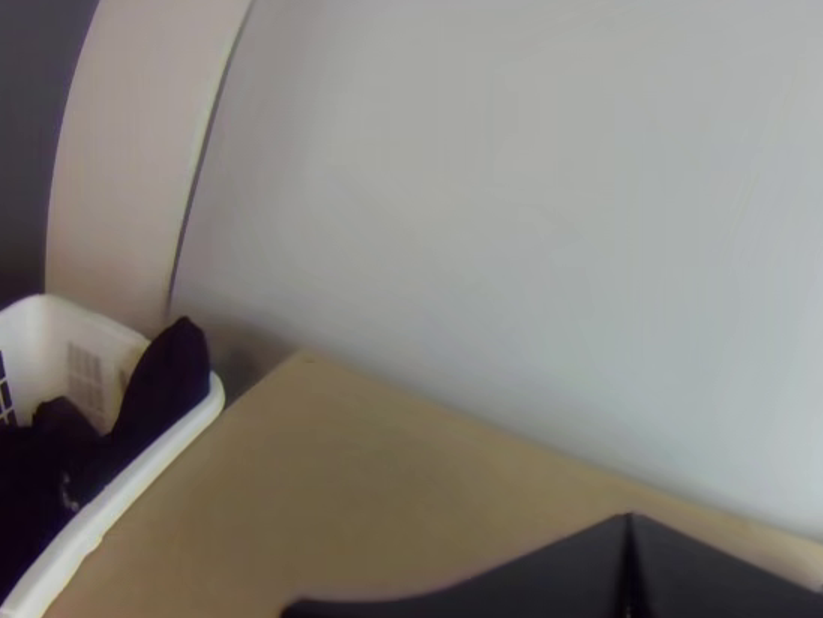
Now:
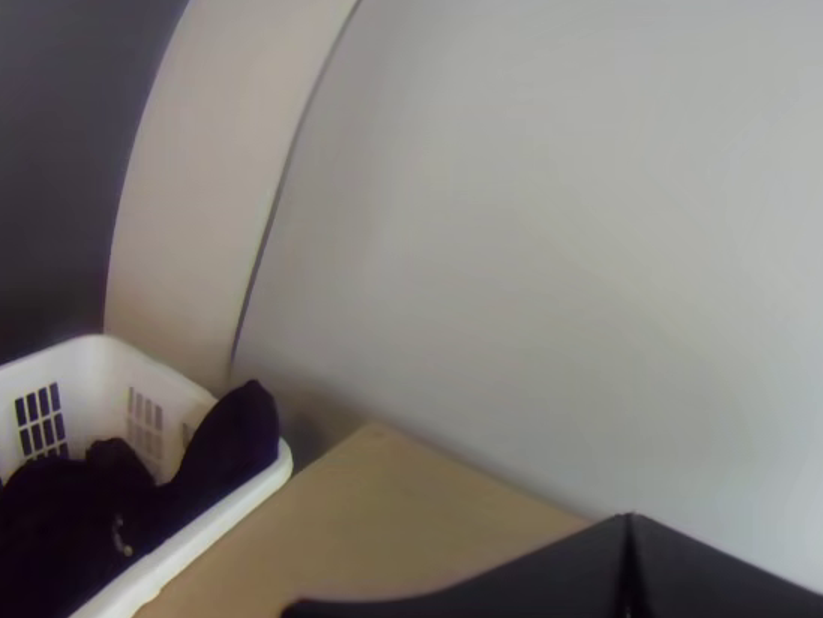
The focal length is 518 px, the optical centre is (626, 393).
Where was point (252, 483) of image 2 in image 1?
[185, 420]
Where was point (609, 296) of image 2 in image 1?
[536, 211]
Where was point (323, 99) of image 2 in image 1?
[252, 33]
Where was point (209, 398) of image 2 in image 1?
[142, 341]
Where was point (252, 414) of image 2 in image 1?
[184, 352]
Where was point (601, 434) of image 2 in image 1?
[531, 350]
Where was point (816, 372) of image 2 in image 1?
[748, 286]
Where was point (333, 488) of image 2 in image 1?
[265, 419]
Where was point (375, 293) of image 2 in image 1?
[304, 221]
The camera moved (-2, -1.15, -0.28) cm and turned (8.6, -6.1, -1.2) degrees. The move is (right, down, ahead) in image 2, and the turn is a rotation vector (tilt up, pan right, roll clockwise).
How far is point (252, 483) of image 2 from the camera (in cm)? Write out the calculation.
Same point in image 1: (185, 420)
Lens distortion: too large to triangulate
Depth ~ 36.6 cm
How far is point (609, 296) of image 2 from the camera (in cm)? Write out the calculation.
Same point in image 1: (536, 211)
Lens distortion: too large to triangulate
Depth ~ 65.1 cm
